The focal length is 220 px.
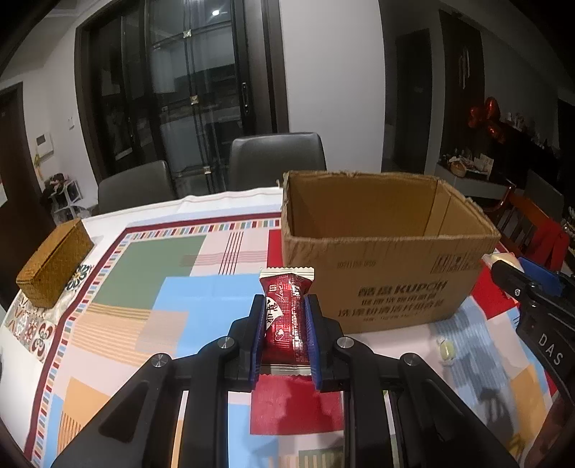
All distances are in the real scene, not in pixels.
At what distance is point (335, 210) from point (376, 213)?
6.3 centimetres

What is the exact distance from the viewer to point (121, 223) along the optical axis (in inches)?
21.71

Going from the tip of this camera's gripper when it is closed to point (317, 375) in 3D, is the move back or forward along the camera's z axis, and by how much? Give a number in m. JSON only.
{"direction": "back", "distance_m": 0.064}

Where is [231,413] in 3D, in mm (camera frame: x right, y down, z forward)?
(-57, 178, 181)

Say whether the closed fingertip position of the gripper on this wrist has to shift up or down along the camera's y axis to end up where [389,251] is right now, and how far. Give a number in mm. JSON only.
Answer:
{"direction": "up", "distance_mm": 30}

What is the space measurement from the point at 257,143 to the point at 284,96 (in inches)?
19.88

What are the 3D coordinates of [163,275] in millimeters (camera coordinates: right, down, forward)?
(-221, 56, 358)

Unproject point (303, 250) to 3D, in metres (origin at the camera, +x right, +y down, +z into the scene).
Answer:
(0.014, 0.004, 0.165)

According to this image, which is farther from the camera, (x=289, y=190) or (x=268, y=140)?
(x=268, y=140)

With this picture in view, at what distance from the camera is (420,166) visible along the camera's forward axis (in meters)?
2.352

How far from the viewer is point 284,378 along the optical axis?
213 millimetres

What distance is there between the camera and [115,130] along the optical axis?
4.292ft

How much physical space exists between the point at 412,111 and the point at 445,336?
3.189 meters

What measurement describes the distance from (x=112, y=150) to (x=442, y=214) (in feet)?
7.123

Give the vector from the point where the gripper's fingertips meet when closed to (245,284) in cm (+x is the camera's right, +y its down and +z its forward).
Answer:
(-6.0, 2.6, 20.2)

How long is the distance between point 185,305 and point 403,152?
343.7 cm

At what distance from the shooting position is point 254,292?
320 mm

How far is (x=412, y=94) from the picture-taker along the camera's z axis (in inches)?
83.03

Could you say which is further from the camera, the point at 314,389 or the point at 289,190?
the point at 289,190

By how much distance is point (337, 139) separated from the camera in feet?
3.911

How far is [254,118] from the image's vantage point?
1204 mm

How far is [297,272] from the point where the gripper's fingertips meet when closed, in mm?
21

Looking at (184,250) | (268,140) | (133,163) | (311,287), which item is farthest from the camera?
(133,163)

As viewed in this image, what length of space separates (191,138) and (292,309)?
1.525m

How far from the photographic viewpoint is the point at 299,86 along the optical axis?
1.002 m

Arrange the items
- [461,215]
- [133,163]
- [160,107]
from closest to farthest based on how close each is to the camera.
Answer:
[461,215]
[160,107]
[133,163]
